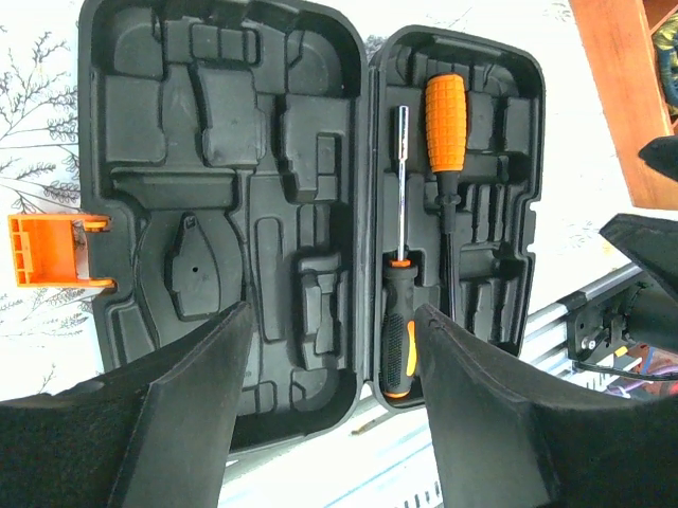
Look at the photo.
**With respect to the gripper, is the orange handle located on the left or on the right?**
right

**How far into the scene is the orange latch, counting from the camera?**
20.1cm

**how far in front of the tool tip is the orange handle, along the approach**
17.0cm

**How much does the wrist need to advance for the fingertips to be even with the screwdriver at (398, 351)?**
4.9cm

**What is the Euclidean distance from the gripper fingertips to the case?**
11.1cm

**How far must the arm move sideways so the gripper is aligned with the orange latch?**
14.3cm left

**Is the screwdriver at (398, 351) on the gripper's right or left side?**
right

